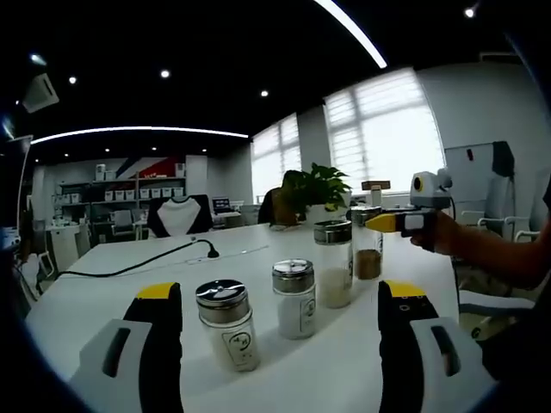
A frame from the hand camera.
Input: Quick sanity check: the spot at (229,311) more than 0.24 meters out from the camera? True or false?
Output: False
Input: how far apart the spot at (374,157) and the spot at (368,348)
Output: 2.57 meters
Input: Which is nearer to us in this shot, the spot at (390,165) or the spot at (164,224)?
Output: The spot at (164,224)
Input: If I'm looking through this camera, how far away is the spot at (244,164)?
Output: 4.73 meters
Input: What's the depth of the spot at (368,348) in this frame?
Output: 0.13 meters
Input: What's the depth to the spot at (374,157)?
Output: 2.23 meters
Input: How far is the spot at (271,154) from me, looking through this camera?
Output: 3.91 meters
